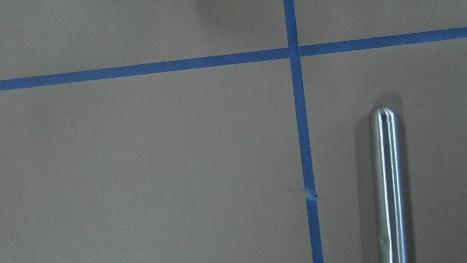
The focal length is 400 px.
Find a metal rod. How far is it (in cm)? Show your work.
Position in the image: (387, 163)
Edge pixels: (375, 196), (401, 194)
Size in pixels = √((401 - 375)² + (196 - 194)²) = 26 px
True size ≈ 2.3 cm
Depth = focal length × true size / size in pixels = 400 × 2.3 / 26 = 35.4 cm
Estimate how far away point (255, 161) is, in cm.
38.0
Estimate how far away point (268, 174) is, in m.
0.380
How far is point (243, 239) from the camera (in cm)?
38.0
